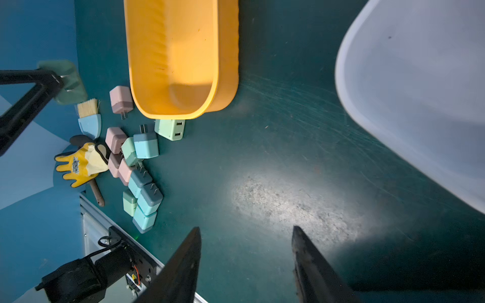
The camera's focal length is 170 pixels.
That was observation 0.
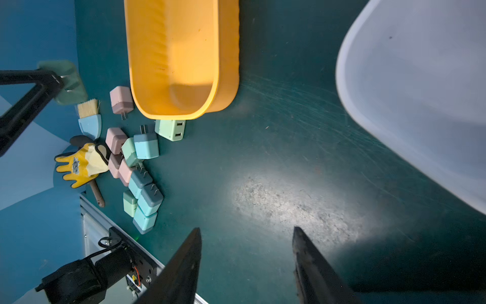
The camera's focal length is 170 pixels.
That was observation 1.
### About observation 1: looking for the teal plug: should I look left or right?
left

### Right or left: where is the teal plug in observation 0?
left

